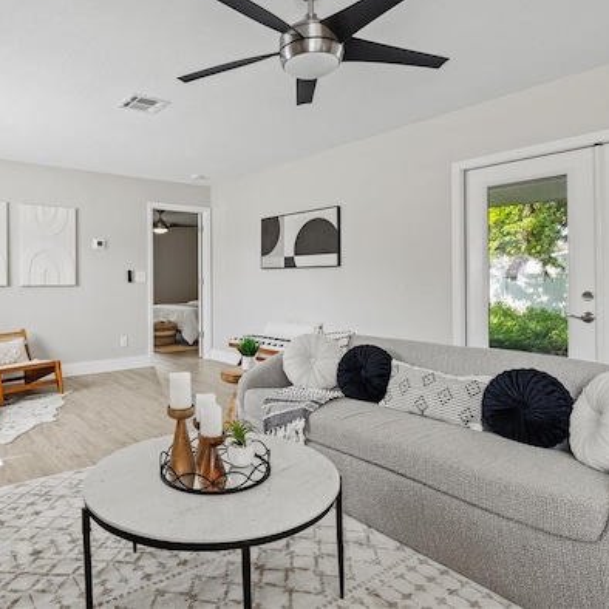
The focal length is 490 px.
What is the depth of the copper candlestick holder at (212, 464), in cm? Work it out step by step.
Edge pixels: (210, 437), (212, 492)
Real size: about 19.9 cm
Apparent size = sqrt((212 - 210)^2 + (492 - 437)^2) = 55 px
Distance = focal length * real size / apparent size = 490 * 19.9 / 55 = 177.3 cm
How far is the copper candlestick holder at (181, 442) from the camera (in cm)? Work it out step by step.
Edge pixels: (180, 408), (183, 485)
Real size: about 28.5 cm
Apparent size = sqrt((183 - 180)^2 + (485 - 408)^2) = 77 px
Distance = focal length * real size / apparent size = 490 * 28.5 / 77 = 181.4 cm
